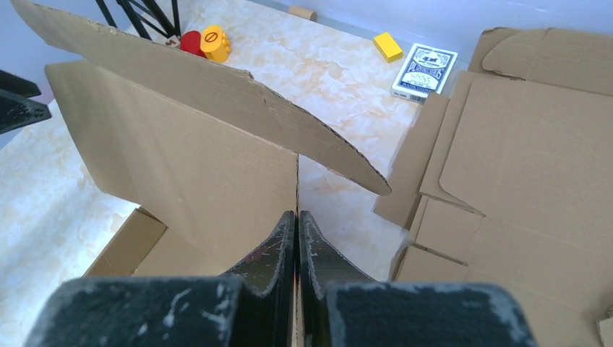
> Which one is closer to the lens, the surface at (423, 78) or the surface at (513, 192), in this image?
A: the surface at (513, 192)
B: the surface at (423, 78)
A
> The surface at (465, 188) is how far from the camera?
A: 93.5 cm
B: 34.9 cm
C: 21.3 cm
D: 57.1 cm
B
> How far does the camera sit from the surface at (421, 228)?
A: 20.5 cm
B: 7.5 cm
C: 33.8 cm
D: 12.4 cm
C
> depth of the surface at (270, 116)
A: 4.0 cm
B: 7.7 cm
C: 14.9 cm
C
